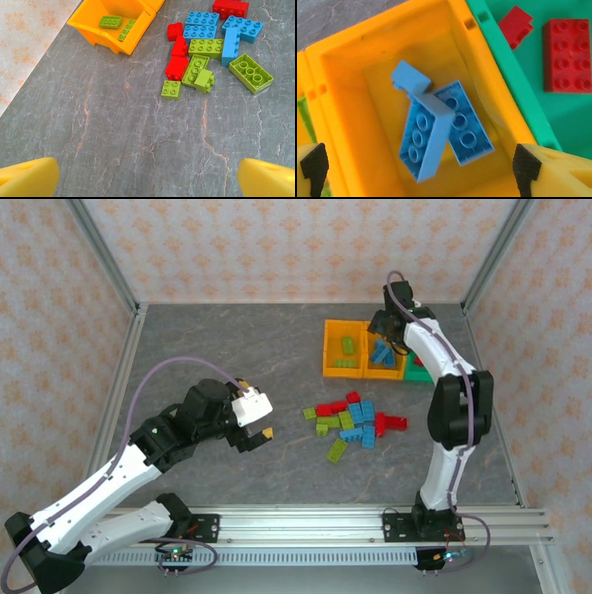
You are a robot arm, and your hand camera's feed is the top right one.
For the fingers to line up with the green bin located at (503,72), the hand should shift 5 centimetres to the right.
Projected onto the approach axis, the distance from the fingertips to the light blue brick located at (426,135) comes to 7 centimetres.
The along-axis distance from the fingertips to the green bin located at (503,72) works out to 6 centimetres.
